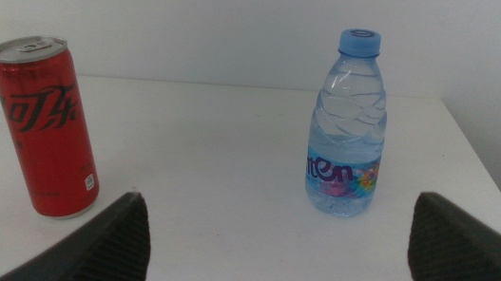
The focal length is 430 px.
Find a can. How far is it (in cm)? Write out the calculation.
Location: (46, 129)
Endpoints: (23, 37), (75, 214)
Span in the image = sqrt((75 - 23)^2 + (214 - 37)^2) = 184 px
True span: about 15.3 cm
Depth = focal length * true span / span in the image = 430 * 15.3 / 184 = 35.8 cm
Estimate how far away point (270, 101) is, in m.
0.616
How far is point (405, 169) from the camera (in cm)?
46.4
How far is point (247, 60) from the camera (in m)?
0.644
